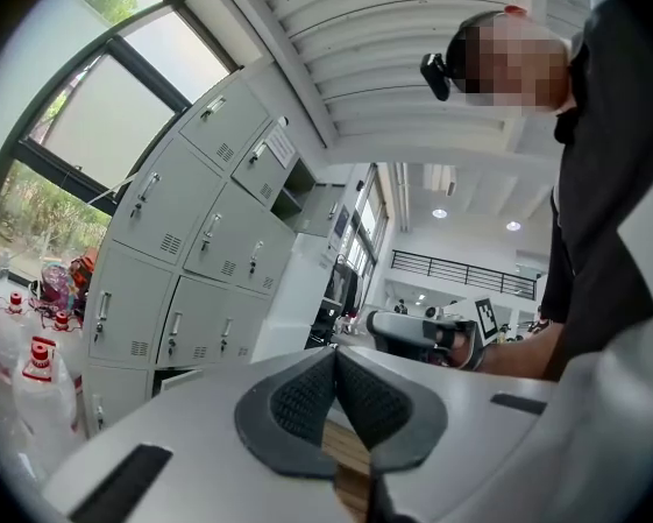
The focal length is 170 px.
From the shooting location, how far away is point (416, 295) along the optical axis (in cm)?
588.5

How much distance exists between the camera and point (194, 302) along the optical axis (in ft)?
2.201

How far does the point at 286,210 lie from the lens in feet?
4.202

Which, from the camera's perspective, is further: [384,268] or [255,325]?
[384,268]

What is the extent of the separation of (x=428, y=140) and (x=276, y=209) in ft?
5.245

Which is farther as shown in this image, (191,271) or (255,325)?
(255,325)

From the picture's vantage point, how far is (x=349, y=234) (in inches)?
144.65

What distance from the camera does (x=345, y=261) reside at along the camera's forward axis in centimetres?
290.0

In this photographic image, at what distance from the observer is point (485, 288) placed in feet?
15.790

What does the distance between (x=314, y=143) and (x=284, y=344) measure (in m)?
2.037

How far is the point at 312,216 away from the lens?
115.8 centimetres

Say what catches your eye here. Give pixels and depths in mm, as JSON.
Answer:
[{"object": "lockers", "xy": [178, 262], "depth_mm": 595}]

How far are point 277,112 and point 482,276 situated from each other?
7288 millimetres

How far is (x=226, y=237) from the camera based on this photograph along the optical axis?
29.99 inches

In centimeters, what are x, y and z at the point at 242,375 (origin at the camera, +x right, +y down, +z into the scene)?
(-4.1, 5.4, 7.1)

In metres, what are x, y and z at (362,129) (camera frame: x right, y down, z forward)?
(0.400, -1.529, 1.729)

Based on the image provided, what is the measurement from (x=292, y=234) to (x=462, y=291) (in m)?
6.564

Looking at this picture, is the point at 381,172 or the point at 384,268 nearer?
the point at 381,172
